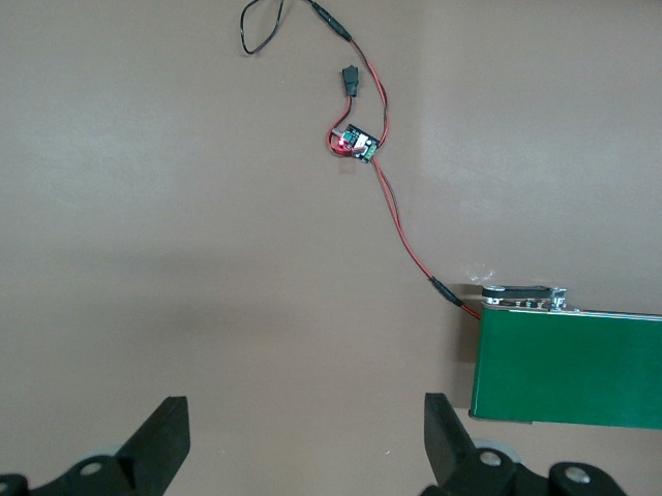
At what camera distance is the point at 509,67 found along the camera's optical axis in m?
0.544

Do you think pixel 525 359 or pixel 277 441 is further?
pixel 277 441

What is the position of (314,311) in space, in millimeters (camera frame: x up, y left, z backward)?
(-86, 28, -586)

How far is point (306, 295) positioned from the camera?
0.583m

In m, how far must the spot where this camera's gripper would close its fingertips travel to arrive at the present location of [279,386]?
0.462

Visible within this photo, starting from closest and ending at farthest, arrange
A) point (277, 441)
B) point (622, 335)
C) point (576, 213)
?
point (622, 335) → point (576, 213) → point (277, 441)

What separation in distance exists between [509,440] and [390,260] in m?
0.334

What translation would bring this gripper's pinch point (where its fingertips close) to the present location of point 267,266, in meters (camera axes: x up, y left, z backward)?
(0.043, 0.086, -0.414)

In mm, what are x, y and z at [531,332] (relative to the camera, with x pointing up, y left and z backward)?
(-104, -255, -517)

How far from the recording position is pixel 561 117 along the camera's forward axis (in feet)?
1.808

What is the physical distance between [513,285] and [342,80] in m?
0.379

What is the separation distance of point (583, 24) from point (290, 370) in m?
0.632

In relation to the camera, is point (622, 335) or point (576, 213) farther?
point (576, 213)

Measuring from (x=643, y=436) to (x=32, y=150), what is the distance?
991mm

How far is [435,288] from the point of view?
58.1 centimetres

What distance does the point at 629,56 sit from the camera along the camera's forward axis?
54.1 centimetres

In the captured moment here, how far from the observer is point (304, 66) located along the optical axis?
1.788 feet

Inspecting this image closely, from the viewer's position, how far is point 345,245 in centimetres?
57.4

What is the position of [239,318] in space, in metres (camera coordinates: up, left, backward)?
(-0.097, 0.139, -0.587)

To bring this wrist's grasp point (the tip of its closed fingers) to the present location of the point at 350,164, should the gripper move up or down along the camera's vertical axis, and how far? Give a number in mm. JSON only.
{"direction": "up", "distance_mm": 185}

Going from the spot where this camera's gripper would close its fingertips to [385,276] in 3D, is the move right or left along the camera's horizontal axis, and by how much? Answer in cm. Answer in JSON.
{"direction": "right", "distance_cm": 8.4}

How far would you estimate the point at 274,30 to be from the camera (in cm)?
53.9

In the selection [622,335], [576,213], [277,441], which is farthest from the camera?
[277,441]

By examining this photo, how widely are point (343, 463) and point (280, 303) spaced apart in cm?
26.9

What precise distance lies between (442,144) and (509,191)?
0.384 feet

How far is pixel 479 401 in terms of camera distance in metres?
0.530
